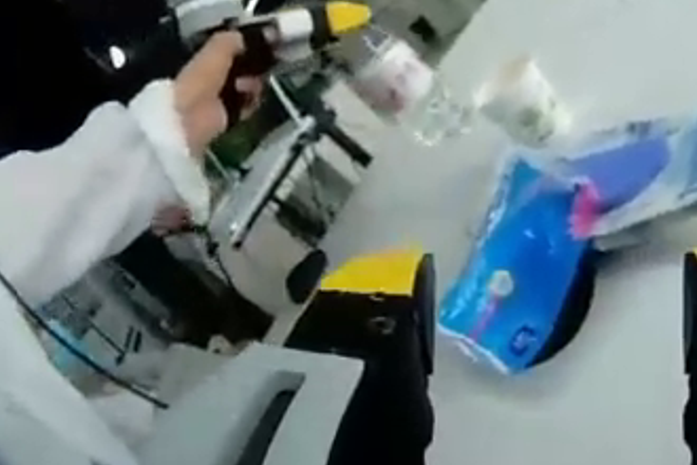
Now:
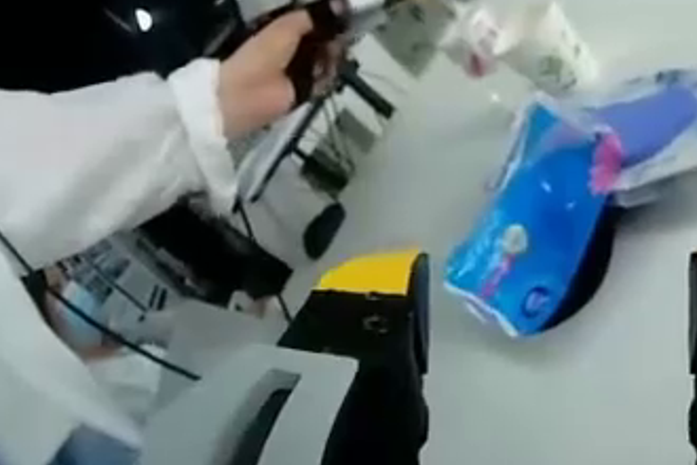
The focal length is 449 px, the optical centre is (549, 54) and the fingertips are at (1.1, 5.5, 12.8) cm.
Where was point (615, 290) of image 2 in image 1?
[598, 328]
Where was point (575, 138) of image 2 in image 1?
[555, 188]
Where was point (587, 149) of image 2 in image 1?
[566, 198]
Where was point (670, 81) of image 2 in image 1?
[641, 132]
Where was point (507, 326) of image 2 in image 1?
[498, 363]
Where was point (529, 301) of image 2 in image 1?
[517, 340]
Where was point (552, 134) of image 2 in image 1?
[533, 185]
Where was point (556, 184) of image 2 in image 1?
[538, 232]
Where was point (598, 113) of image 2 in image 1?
[575, 163]
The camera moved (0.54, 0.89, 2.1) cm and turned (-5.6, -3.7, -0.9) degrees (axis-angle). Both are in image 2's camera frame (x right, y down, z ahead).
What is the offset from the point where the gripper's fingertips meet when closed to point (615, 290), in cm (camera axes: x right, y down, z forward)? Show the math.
In image 1: (598, 328)
Lens distortion: too large to triangulate
Estimated depth: about 23.4 cm
Right of the camera: about 3.9 cm
Down from the camera: about 13.8 cm
Offset = (right, down, depth) - fingertips = (3.9, 13.8, 23.4) - (1.1, 5.5, 12.8) = (2.8, 8.3, 10.6) cm
Would the fingertips close on that exact spot? no
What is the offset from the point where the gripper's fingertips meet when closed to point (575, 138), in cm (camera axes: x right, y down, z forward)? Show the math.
In image 1: (555, 188)
Lens distortion: small
Without the rotation = (555, 188) rotated by (5.6, 3.7, 0.9) degrees = (582, 142)
Parallax in x = 582 - 575 = 7 px, too small to triangulate
Estimated depth: about 27.3 cm
Right of the camera = (x - centre x) * depth / focal length = (575 - 549) * 27.3 / 449 = 1.6 cm
Down from the camera = (y - centre y) * depth / focal length = (138 - 54) * 27.3 / 449 = 5.1 cm
Offset = (right, down, depth) - fingertips = (1.6, 5.1, 27.3) - (1.1, 5.5, 12.8) = (0.5, -0.4, 14.5) cm
Would the fingertips close on that exact spot? no
